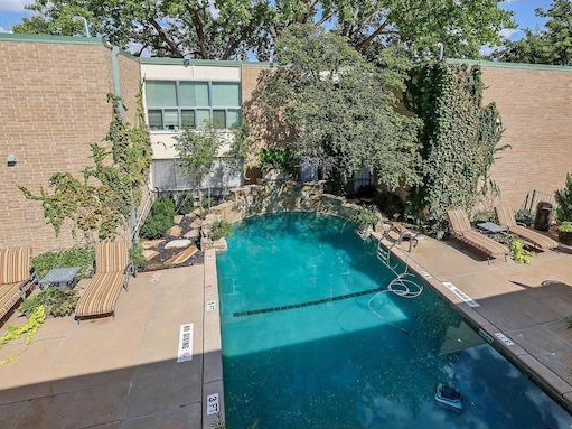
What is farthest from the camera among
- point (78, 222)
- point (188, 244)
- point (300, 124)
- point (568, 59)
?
point (568, 59)

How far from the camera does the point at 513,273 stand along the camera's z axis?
31.4ft

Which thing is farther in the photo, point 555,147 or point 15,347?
point 555,147

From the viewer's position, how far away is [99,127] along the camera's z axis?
32.7 feet

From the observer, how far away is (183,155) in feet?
49.9

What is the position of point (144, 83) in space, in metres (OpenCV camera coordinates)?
(-5.65, -5.28, 15.39)

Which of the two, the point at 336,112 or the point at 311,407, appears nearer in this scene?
the point at 311,407

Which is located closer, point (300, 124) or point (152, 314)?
point (152, 314)

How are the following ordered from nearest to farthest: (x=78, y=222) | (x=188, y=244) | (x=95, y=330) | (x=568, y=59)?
1. (x=95, y=330)
2. (x=78, y=222)
3. (x=188, y=244)
4. (x=568, y=59)

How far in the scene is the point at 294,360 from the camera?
7.09 meters

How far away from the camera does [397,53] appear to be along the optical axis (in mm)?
14471

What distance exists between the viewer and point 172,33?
89.1ft

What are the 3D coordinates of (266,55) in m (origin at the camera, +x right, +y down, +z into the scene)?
(-1.45, -12.62, 29.74)

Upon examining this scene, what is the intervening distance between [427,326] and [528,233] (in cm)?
617

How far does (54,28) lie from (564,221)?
87.3 ft

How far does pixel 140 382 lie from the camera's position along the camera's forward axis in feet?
19.8

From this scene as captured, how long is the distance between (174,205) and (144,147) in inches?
98.5

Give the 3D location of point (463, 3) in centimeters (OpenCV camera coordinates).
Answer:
(1103, -1301, 2244)

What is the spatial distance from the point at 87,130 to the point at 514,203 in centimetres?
1497

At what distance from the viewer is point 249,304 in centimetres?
923

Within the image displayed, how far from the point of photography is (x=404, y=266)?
10.5m

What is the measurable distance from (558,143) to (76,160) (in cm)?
1659

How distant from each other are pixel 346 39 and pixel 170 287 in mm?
11128
